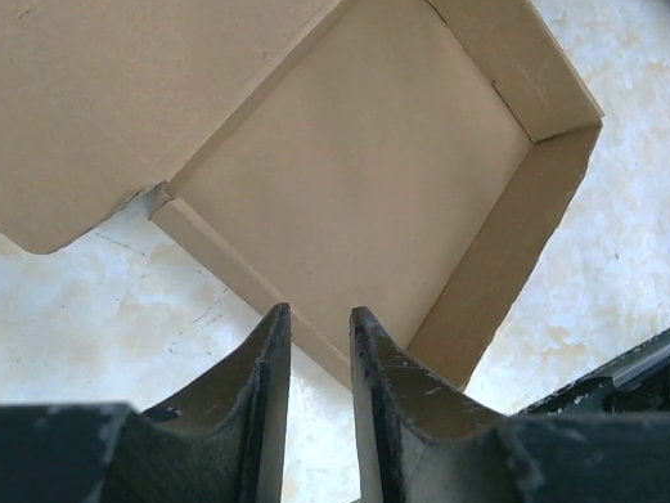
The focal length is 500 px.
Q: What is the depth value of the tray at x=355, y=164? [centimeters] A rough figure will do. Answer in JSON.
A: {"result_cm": 33}
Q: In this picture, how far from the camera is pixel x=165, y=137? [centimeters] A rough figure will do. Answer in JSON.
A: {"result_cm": 22}
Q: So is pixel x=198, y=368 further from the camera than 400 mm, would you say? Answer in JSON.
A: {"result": false}
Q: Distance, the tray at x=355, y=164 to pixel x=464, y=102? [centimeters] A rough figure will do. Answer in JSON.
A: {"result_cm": 11}
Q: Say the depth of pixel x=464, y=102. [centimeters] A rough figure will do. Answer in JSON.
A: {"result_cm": 38}
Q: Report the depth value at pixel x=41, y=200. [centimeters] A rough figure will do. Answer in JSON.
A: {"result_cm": 19}
